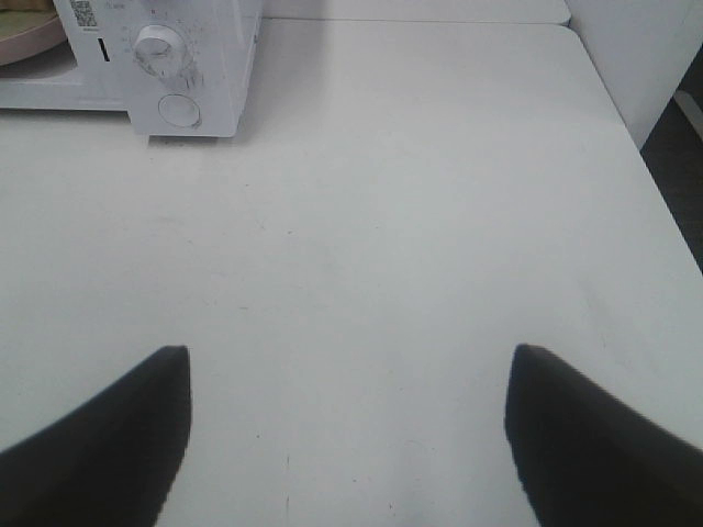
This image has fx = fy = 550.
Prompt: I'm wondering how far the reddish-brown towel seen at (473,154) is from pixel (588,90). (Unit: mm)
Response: No reddish-brown towel in view, so I can't say.

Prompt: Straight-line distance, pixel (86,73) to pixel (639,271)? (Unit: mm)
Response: 476 millimeters

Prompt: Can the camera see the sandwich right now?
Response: nope

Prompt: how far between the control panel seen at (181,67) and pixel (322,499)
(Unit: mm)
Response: 334 millimeters

